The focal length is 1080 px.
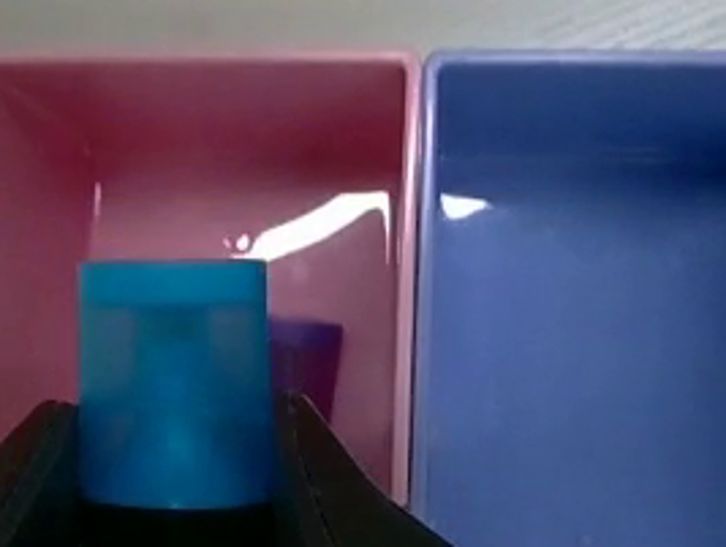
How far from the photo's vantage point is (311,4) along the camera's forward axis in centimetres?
24.1

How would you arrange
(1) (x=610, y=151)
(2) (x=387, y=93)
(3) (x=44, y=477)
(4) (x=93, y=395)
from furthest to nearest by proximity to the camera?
(1) (x=610, y=151)
(2) (x=387, y=93)
(4) (x=93, y=395)
(3) (x=44, y=477)

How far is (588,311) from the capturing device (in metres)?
0.23

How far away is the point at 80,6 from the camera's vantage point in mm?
244

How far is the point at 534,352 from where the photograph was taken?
0.748ft

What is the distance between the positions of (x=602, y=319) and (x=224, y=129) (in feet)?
0.29

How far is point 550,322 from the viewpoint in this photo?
9.00 inches

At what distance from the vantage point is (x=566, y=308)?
0.750ft

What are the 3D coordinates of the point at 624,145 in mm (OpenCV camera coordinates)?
(50, -25, 216)

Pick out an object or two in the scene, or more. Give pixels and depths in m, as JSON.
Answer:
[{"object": "short highlighter", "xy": [172, 398], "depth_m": 0.132}, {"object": "dark blue bin", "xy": [675, 330], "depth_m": 0.228}]

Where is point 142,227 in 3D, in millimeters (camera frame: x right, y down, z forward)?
(-48, -10, 231)

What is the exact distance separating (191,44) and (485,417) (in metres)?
0.10

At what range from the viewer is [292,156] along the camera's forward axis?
0.22 metres

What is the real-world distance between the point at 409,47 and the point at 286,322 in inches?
2.62

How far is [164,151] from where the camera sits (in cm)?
21.9

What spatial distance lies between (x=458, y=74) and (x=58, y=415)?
3.16 inches

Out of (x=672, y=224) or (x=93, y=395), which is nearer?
(x=93, y=395)

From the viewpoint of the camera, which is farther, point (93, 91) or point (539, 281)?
point (539, 281)
